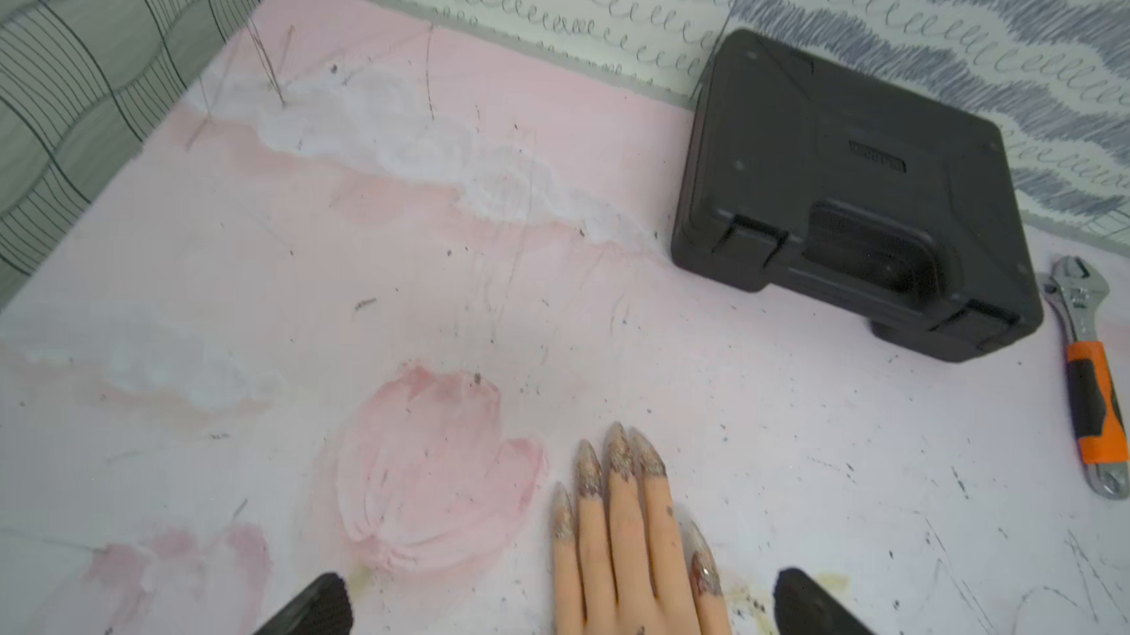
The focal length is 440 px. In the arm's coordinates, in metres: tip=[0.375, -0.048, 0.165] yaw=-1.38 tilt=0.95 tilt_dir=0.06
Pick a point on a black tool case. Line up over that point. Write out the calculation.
Black tool case: pixel (846, 197)
Spot straight below the gripper: (509, 591)
Error right in the picture ~ 0.201 m
Error up in the picture ~ 0.210 m
Picture right, in the arm's axes = (cos(yaw), sin(yaw)) = (cos(-1.38), sin(-1.38)) = (0.190, -0.982)
Picture up, in the arm's axes = (-sin(yaw), cos(yaw)) = (0.982, 0.190)
Move = error right * picture right + error up * picture up = 0.201 * (0.190, -0.982) + 0.210 * (0.982, 0.190) = (0.244, -0.157) m
Target = tip + move = (0.375, -0.048) + (0.244, -0.157) = (0.619, -0.205) m
Distance to move = sqrt(0.244**2 + (-0.157)**2) = 0.290 m
Lined up to begin with (within 0.02 m)? 0.290 >= 0.02, so no
